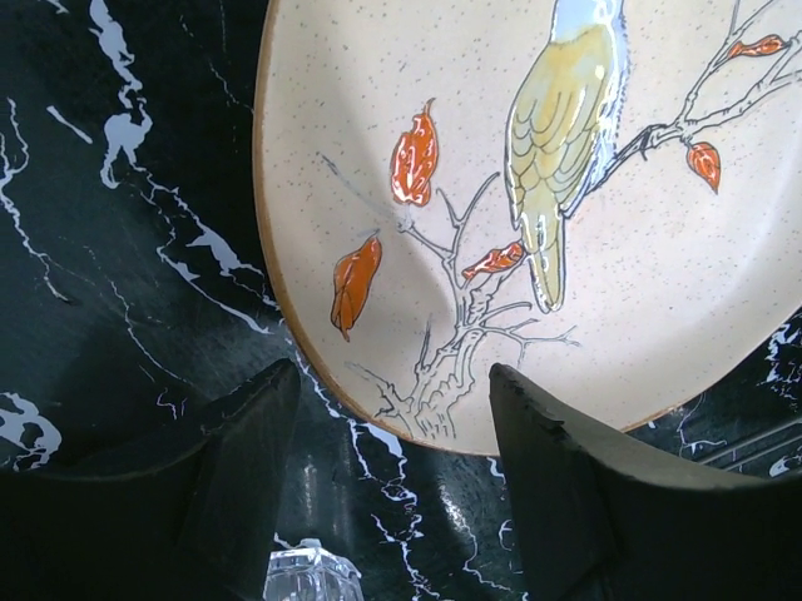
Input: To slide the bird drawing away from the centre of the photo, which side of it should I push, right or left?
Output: left
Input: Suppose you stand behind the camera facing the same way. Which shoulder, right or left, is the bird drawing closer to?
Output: right
